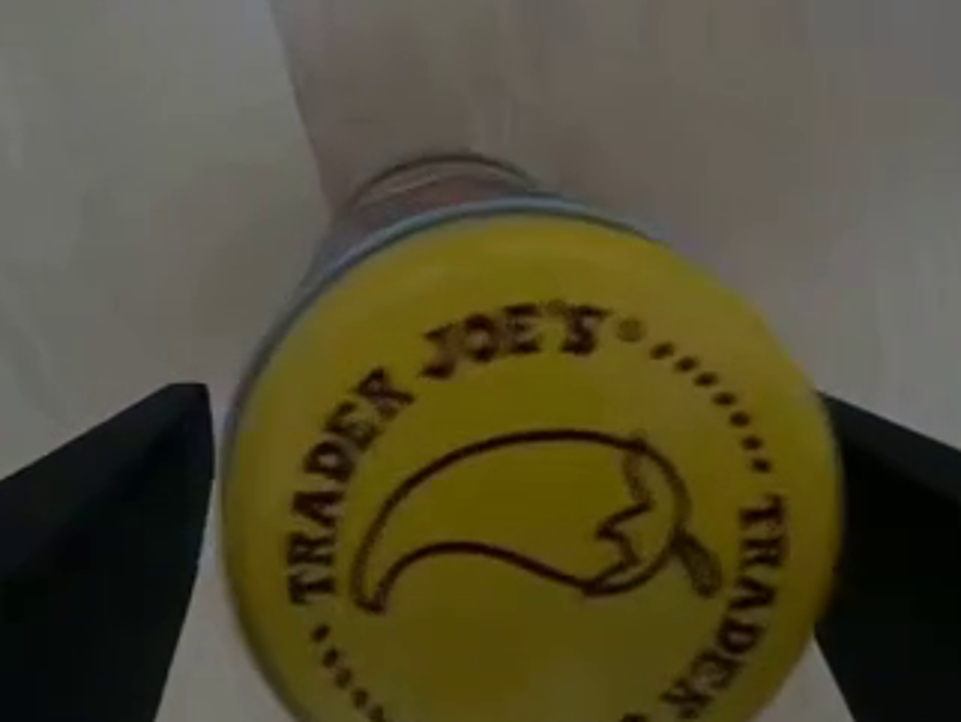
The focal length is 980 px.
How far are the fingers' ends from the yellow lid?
Approx. 3.1 centimetres
